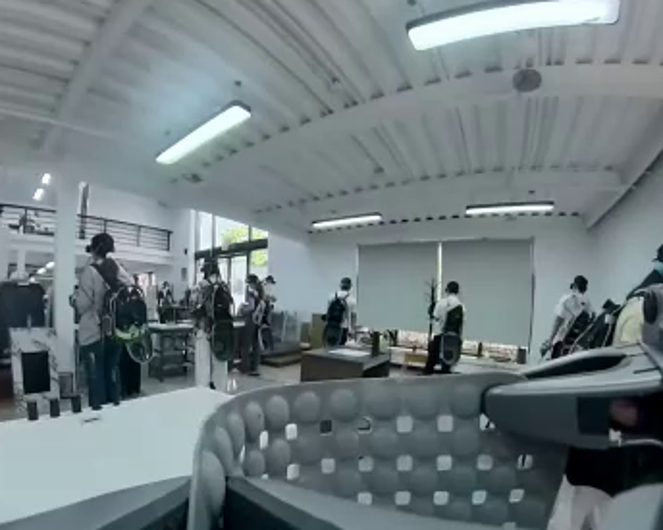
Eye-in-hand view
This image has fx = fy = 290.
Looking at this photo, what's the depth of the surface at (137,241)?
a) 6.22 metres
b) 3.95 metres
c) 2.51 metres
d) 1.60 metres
b
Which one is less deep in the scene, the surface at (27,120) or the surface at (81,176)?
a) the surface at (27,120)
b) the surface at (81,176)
a
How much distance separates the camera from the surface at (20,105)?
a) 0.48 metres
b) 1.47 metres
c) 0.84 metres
b
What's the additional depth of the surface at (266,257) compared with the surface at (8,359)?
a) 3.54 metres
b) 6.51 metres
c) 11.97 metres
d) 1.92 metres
a
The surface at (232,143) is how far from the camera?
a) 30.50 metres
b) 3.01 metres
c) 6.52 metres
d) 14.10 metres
b
